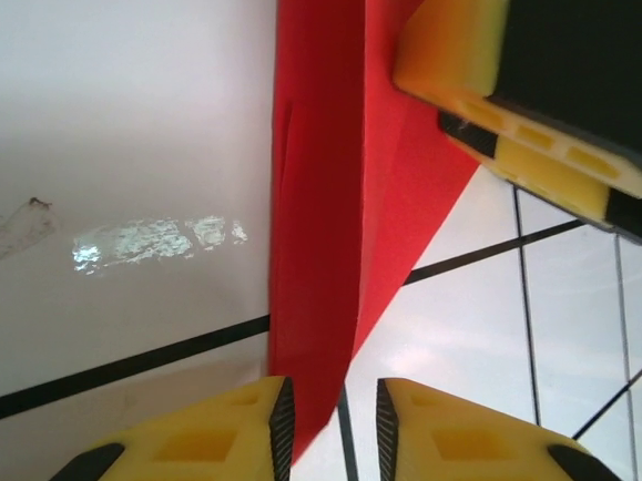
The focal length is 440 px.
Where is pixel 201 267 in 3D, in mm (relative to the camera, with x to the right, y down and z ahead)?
(-27, 6, 98)

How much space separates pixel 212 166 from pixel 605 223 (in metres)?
0.12

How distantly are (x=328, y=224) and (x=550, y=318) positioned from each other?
13.8cm

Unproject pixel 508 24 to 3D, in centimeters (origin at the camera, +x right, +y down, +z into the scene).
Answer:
(3.2, -3.7, 7.3)

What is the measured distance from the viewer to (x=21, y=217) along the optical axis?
3.10 inches

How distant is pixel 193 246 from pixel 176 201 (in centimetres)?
1.0

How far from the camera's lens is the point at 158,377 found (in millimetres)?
92

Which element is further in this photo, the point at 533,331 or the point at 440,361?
the point at 533,331

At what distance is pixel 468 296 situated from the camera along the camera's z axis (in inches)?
6.14

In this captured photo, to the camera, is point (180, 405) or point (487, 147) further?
point (487, 147)

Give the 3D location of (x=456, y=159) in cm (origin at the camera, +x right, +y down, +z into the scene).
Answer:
(4.6, -2.8, 14.8)

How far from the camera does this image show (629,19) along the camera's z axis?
65 mm

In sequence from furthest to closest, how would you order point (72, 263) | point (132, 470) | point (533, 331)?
1. point (533, 331)
2. point (72, 263)
3. point (132, 470)

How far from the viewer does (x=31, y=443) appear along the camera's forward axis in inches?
3.12

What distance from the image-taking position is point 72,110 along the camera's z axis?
83 mm

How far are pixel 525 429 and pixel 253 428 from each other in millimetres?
43

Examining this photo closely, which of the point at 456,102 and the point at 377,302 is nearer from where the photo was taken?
the point at 456,102

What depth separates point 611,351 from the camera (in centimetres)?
23.0

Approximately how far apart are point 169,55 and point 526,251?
15.2cm

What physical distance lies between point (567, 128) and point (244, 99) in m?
0.07

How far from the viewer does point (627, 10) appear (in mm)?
65

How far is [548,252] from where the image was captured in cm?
19.1

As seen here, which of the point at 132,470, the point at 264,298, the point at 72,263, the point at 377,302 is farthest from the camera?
the point at 377,302
